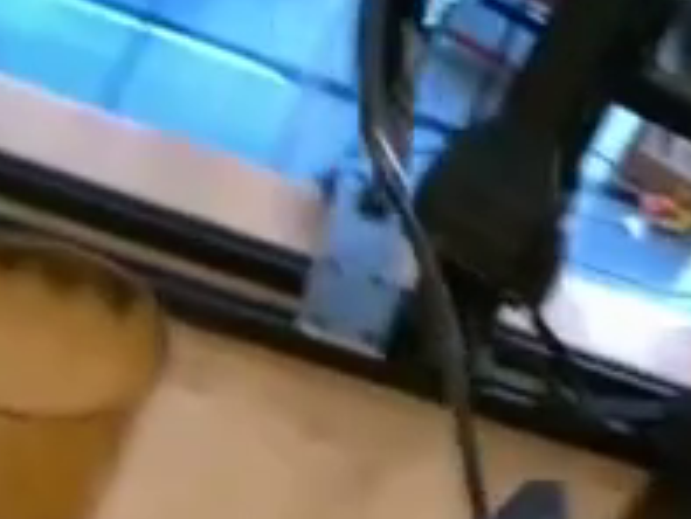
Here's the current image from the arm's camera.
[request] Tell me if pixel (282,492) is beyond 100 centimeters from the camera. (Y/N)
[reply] N
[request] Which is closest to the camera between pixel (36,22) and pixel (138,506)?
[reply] pixel (138,506)
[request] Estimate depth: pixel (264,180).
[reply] roughly 79.3 centimeters
